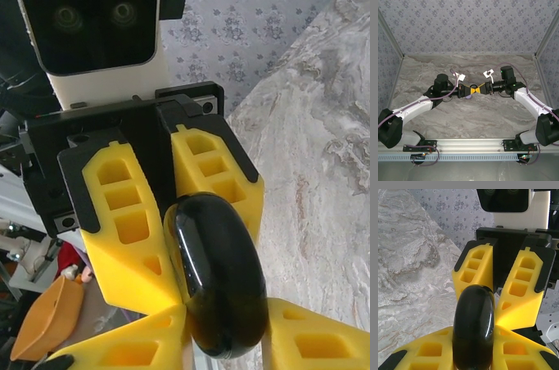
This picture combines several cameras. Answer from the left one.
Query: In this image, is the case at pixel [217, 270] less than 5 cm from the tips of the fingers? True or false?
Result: True
